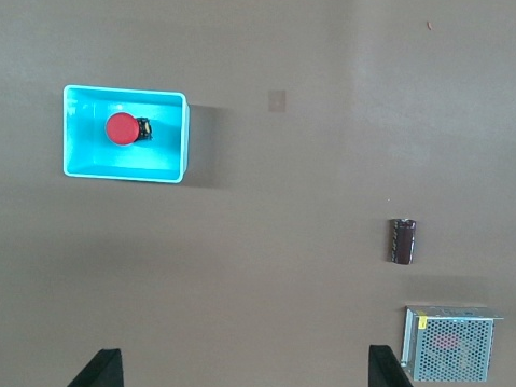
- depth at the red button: 49 cm.
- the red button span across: 4 cm.
